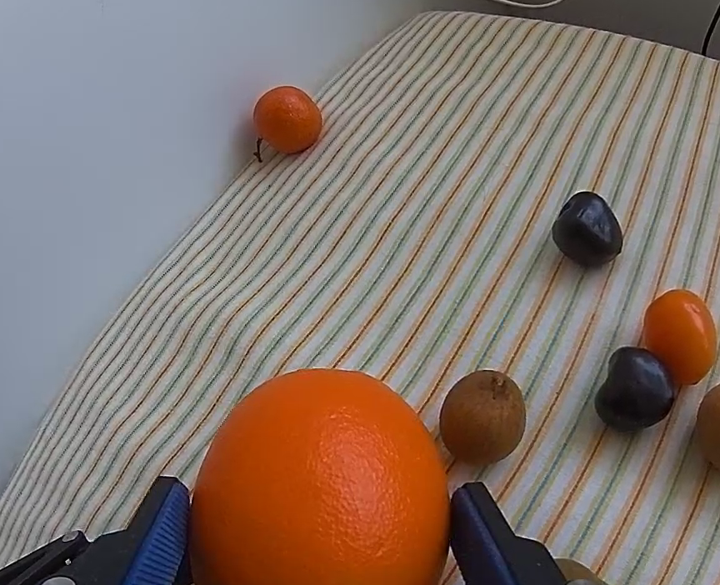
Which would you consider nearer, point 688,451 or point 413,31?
point 688,451

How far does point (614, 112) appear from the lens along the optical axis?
8.28 inches

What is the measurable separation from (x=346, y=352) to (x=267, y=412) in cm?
7.8

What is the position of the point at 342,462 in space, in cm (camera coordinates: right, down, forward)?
(-0.3, 3.4, 9.9)

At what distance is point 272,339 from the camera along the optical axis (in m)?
0.198

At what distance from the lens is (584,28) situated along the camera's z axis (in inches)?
10.07

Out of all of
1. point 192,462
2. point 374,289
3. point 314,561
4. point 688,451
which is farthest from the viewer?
point 374,289

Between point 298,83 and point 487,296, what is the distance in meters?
0.187

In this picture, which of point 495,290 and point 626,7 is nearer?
point 495,290

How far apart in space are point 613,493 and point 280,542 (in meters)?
0.097

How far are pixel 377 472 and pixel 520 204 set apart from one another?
0.137 m

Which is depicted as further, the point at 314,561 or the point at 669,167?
the point at 669,167

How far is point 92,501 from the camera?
0.594 feet

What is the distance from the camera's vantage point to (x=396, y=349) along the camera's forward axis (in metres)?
0.179

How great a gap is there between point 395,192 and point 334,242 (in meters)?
0.035

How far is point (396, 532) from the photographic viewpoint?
0.094m

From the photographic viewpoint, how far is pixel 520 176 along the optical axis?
20.7cm

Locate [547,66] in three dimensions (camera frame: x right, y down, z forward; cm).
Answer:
(10.2, -12.3, 24.5)

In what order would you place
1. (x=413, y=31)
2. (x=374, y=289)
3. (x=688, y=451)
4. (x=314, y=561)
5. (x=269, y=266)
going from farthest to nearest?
(x=413, y=31)
(x=269, y=266)
(x=374, y=289)
(x=688, y=451)
(x=314, y=561)

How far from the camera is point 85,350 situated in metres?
0.242

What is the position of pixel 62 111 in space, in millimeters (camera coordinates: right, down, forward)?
(-131, -87, 194)

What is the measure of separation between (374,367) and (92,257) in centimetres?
15.4

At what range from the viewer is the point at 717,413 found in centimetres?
11.4
